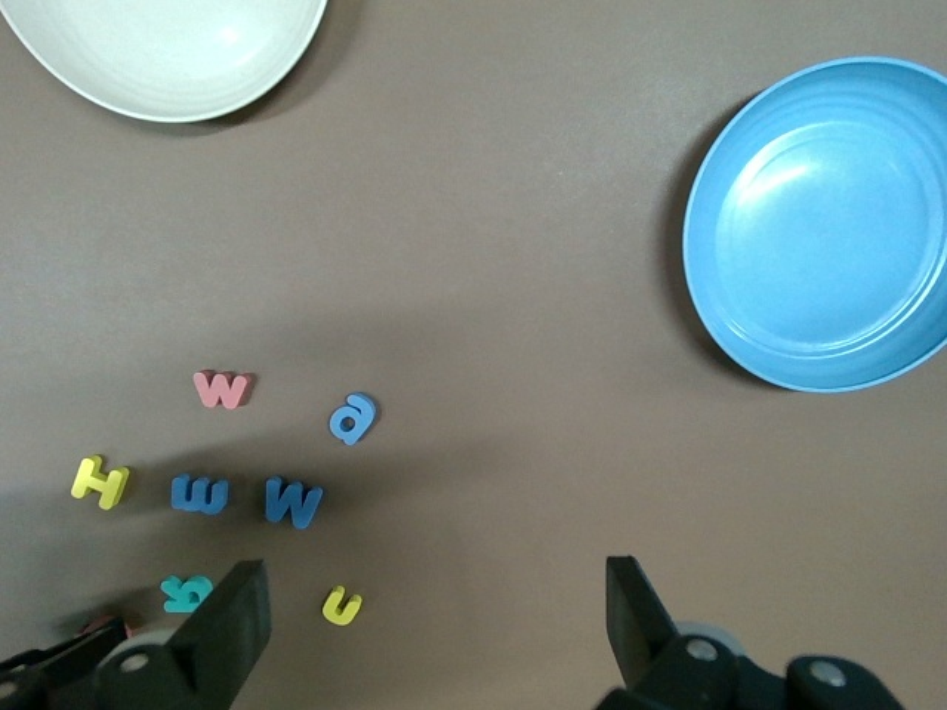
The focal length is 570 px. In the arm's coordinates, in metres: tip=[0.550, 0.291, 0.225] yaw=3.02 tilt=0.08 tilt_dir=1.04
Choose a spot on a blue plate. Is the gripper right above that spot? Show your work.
Blue plate: at (814, 222)
Where the gripper would land: (468, 381)
Error right in the image ~ 0.222 m
Error up in the image ~ 0.104 m
Image right, in the arm's axes = (cos(yaw), sin(yaw)) = (cos(3.02), sin(3.02)) = (-0.993, 0.121)
Image up, in the arm's axes = (-sin(yaw), cos(yaw)) = (-0.121, -0.993)
Move = error right * image right + error up * image up = 0.222 * (-0.993, 0.121) + 0.104 * (-0.121, -0.993) = (-0.233, -0.076) m
Goal = tip + move = (0.550, 0.291) + (-0.233, -0.076) = (0.317, 0.215) m
Length of the move = sqrt((-0.233)**2 + (-0.076)**2) = 0.245 m
Lined up (within 0.02 m)? 0.245 >= 0.02, so no
